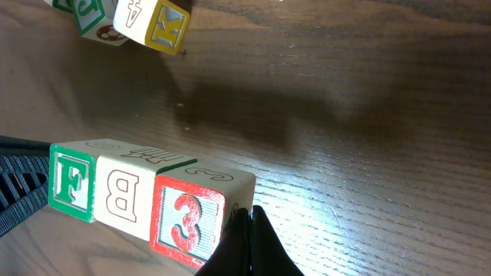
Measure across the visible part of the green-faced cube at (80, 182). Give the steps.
Real size ≈ 3.7 cm
Endpoints: (68, 214), (99, 139)
Size in pixels = √((99 - 68)² + (214 - 139)²) = 81 px
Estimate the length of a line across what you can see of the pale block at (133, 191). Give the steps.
Real size ≈ 3.7 cm
Endpoints: (119, 228), (152, 148)
Size in pixels = √((152 - 119)² + (228 - 148)²) = 87 px
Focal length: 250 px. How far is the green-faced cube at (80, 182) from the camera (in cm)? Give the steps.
Distance = focal length × real size / size in pixels = 250 × 3.7 / 81 = 11.4 cm
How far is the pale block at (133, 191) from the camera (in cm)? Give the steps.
Distance = focal length × real size / size in pixels = 250 × 3.7 / 87 = 10.6 cm
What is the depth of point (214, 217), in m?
0.084
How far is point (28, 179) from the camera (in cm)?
12.1
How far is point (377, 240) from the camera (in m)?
0.129
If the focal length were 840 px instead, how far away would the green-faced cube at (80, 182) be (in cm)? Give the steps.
Distance = focal length × real size / size in pixels = 840 × 3.7 / 81 = 38.4 cm
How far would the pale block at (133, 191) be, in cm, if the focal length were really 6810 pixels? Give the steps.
Distance = focal length × real size / size in pixels = 6810 × 3.7 / 87 = 289.6 cm
